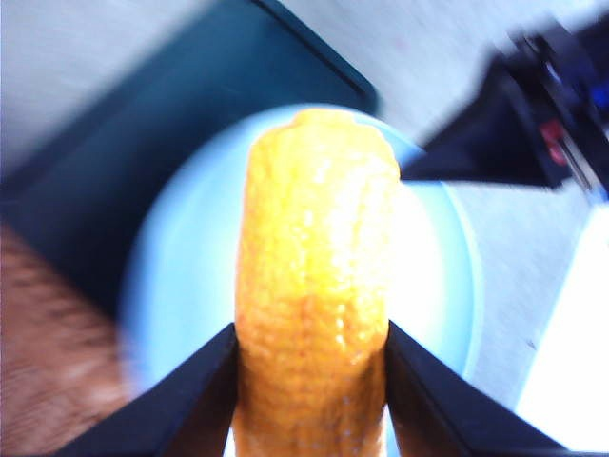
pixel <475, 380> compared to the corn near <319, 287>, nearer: corn near <319, 287>
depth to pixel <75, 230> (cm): 27.7
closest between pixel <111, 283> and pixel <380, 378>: pixel <380, 378>
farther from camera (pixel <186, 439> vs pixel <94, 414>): pixel <94, 414>
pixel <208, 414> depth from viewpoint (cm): 9.2
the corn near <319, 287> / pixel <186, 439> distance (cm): 3.8
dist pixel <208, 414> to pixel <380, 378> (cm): 3.9
